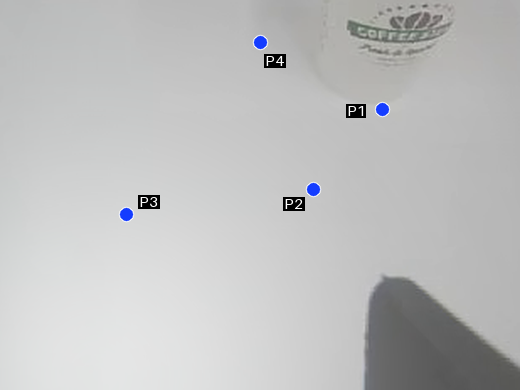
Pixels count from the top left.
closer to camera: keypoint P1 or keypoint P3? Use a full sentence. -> From the camera's viewpoint, the closer of keypoint P1 and keypoint P3 is keypoint P3.
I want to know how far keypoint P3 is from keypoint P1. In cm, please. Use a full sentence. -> distance from keypoint P3 to keypoint P1 is roughly 16.2 centimeters
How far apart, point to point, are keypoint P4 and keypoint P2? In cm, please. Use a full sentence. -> Keypoint P4 and keypoint P2 sit about 10.7 centimeters from each other.
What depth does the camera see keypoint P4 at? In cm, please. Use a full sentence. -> From the viewpoint of this photo, keypoint P4 is 49.5 centimeters away.
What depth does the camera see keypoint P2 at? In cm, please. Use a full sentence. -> Judging by eye, keypoint P2 is 44.1 centimeters from the camera.
